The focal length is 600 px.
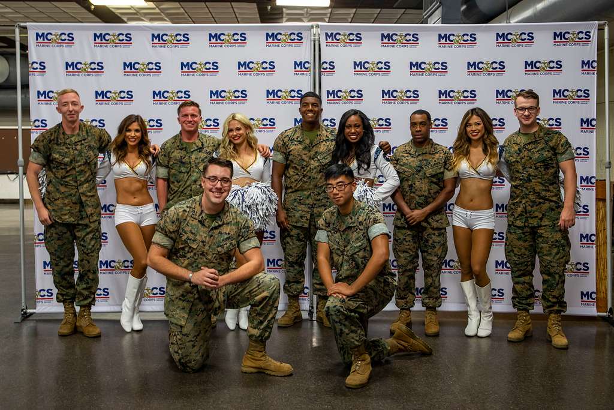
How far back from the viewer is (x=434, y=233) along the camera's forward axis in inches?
174

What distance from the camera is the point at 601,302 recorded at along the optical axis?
4969 millimetres

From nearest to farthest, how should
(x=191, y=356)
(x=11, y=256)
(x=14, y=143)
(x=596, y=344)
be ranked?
1. (x=191, y=356)
2. (x=596, y=344)
3. (x=11, y=256)
4. (x=14, y=143)

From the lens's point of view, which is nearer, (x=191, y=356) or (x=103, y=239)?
(x=191, y=356)

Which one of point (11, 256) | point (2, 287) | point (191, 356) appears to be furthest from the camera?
point (11, 256)

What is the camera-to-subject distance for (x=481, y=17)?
23.0 feet

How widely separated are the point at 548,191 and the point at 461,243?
71 cm

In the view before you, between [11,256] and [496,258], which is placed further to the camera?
[11,256]

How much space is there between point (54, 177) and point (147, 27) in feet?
4.79

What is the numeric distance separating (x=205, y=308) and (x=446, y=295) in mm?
2332

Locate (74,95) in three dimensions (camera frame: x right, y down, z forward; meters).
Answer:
(-1.70, -0.80, 4.37)

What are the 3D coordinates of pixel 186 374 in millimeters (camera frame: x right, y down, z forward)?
(-719, 1006, 3555)

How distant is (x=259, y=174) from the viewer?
455cm

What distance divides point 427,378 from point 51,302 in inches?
128

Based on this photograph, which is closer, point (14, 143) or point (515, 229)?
point (515, 229)

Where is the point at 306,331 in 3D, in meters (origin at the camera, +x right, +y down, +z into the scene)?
(0.00, 0.96, 4.53)

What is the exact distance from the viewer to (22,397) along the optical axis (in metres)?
3.19

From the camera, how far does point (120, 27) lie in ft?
16.1

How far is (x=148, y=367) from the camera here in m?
3.67

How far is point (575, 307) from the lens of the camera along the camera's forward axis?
4.95 meters

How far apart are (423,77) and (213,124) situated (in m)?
1.79

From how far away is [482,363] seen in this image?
376 centimetres

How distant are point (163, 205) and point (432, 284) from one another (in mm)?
2106
